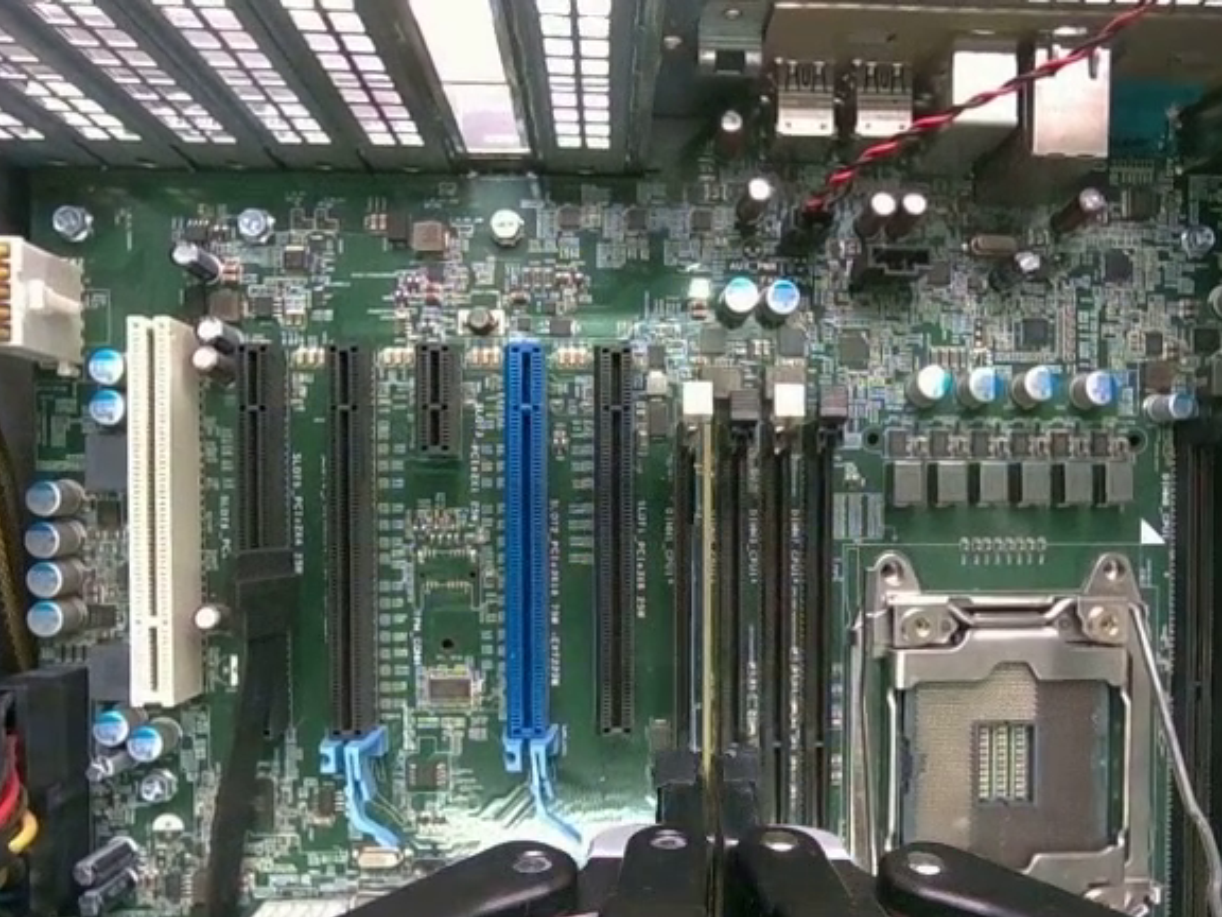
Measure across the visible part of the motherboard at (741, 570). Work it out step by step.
Real span ≈ 26.9 cm
Endpoints: (46, 586), (1174, 561)
Apparent span = √((1174 - 46)² + (586 - 561)²) = 1128 px
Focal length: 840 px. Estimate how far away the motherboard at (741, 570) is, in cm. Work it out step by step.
Distance = focal length × real span / apparent span = 840 × 26.9 / 1128 = 20.0 cm
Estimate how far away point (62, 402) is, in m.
0.193
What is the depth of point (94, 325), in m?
0.193
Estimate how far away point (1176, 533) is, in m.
0.208
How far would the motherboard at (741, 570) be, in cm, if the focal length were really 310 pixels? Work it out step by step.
Distance = focal length × real span / apparent span = 310 × 26.9 / 1128 = 7.4 cm
